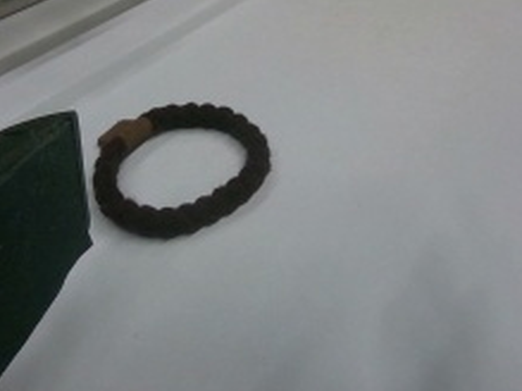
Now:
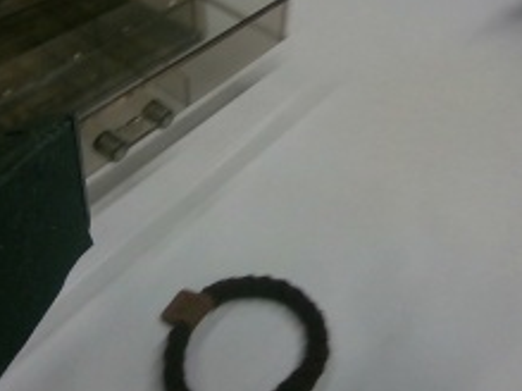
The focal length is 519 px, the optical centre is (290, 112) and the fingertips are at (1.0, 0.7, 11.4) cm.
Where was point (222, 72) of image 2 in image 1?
out of view
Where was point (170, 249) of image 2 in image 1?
[112, 89]
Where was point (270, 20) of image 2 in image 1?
out of view
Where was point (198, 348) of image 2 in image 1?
[135, 165]
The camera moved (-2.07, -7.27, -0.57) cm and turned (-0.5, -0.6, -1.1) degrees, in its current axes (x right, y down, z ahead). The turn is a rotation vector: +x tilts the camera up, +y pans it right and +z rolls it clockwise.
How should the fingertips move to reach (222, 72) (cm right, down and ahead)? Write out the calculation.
Same point in image 1: out of view, so can't triangulate
Depth: about 25.8 cm
Right of the camera = (x - centre x) * depth / focal length = (222 - 290) * 25.8 / 519 = -3.4 cm
Down from the camera = (y - centre y) * depth / focal length = (72 - 112) * 25.8 / 519 = -2.0 cm
Offset = (right, down, depth) - fingertips = (-3.4, -2.0, 25.8) - (1.0, 0.7, 11.4) = (-4.4, -2.7, 14.4) cm
Is that point where the fingertips would close? no
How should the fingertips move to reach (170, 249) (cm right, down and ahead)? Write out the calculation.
Same point in image 1: (112, 89)
Lens distortion: small
With the camera's turn undone = (112, 89) rotated by (0.5, 0.6, 1.1) degrees = (118, 81)
Disparity in y = 81 - 249 = -168 px
Pixels from centre = 81 - 112 = -31 px
Depth = (focal length * move down - pixels from centre * move ahead) / disparity = (519 * (-7.27) - (-31) * (-0.57)) / (-168) = (-3773.13 - 17.67) / (-168) = -3790.8 / (-168) = 22.6 cm
Right of the camera = (x - centre x) * depth / focal length = (170 - 290) * 22.6 / 519 = -5.2 cm
Down from the camera = (y - centre y) * depth / focal length = (249 - 112) * 22.6 / 519 = 6.0 cm
Offset = (right, down, depth) - fingertips = (-5.2, 6.0, 22.6) - (1.0, 0.7, 11.4) = (-6.2, 5.3, 11.2) cm
Is that point where the fingertips would close? no
